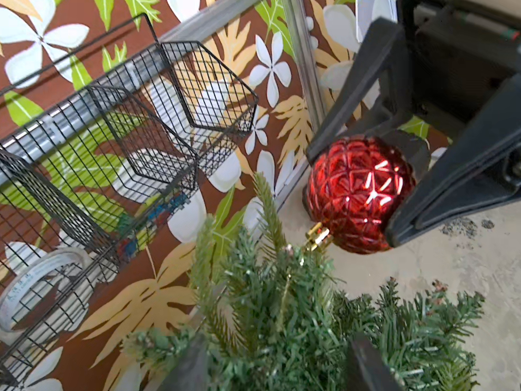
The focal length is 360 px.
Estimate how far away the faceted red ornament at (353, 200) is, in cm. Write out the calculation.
Real span ≈ 5.1 cm
Endpoints: (336, 244), (378, 139)
Span in pixels = √((378 - 336)² + (244 - 139)²) = 113 px
Distance = focal length · real span / span in pixels = 360 · 5.1 / 113 = 16.2 cm
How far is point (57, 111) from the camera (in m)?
0.384
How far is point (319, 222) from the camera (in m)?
0.174
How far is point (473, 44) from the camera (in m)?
0.154
